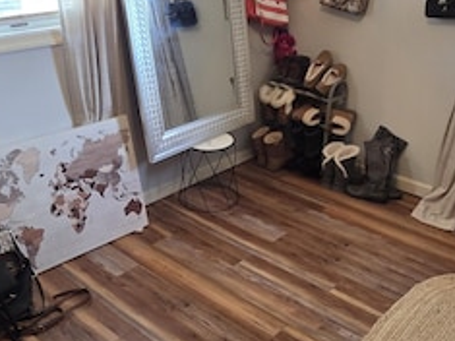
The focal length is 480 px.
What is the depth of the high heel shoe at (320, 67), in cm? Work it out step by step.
Edges: (330, 52), (304, 85)
True size parallel to the image plane ≈ 27.8 cm
Size in pixels = √((330 - 304)² + (85 - 52)²) = 42 px
Depth = focal length · true size / size in pixels = 480 · 27.8 / 42 = 317.7 cm
